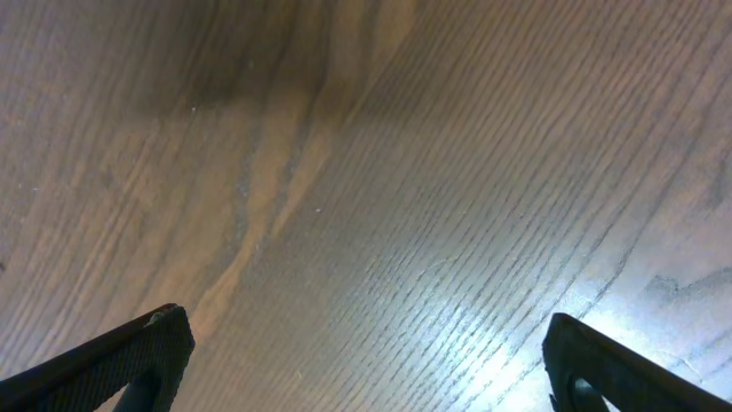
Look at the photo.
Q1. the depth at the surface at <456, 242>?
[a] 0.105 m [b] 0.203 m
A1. b

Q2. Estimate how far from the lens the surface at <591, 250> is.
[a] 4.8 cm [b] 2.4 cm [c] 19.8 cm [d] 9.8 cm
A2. c

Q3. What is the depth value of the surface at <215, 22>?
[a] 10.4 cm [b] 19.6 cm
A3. b

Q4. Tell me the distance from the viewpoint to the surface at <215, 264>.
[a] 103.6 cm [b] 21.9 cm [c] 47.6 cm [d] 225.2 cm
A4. b

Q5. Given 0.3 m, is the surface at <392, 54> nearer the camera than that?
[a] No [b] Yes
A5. b

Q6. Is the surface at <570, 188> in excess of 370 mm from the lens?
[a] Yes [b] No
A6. b

